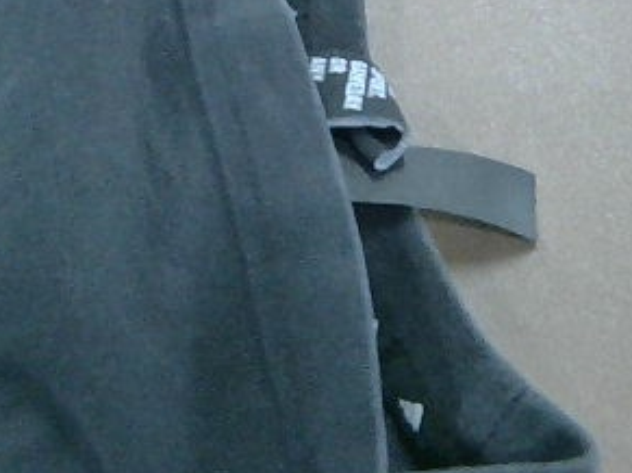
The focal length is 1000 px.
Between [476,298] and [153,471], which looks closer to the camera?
[153,471]

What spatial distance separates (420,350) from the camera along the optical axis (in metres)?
0.194

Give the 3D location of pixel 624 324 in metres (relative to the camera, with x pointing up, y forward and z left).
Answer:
(-0.017, 0.196, -0.060)

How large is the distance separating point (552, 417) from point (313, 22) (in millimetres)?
101

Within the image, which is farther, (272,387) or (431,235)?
(431,235)

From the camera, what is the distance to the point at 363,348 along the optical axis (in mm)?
185

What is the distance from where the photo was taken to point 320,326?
0.186 metres

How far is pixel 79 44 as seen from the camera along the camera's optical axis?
20.3 cm

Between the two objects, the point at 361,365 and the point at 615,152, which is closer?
the point at 361,365

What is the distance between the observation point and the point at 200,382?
183 millimetres

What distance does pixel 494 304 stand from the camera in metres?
0.200

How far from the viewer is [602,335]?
0.196 m

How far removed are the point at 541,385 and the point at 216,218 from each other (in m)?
0.069

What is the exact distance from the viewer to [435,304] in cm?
19.5

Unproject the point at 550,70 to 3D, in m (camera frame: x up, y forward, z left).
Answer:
(0.037, 0.221, -0.052)

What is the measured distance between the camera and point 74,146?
0.642ft

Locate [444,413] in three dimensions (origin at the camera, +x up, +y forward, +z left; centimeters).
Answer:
(-3.2, 18.9, -2.4)

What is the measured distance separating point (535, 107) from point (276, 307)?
75mm

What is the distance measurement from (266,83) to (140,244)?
0.136 ft

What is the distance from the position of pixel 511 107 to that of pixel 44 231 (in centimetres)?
10.1
